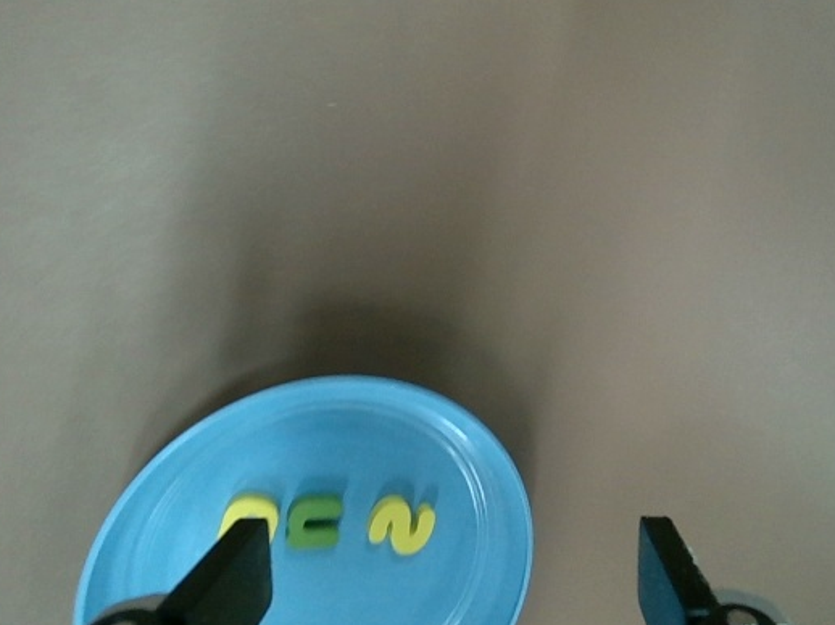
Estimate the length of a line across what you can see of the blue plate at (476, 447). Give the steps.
Actual span ≈ 18.8 cm
Opposite edges: (102, 525), (531, 525)
Apparent span = 531 - 102 = 429 px
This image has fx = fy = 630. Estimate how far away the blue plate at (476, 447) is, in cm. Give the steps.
Distance = focal length · actual span / apparent span = 630 · 18.8 / 429 = 27.6 cm
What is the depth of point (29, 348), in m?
0.245
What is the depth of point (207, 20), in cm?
25.4
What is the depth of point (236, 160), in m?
0.265
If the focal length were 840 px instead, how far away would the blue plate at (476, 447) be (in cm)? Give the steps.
Distance = focal length · actual span / apparent span = 840 · 18.8 / 429 = 36.8 cm
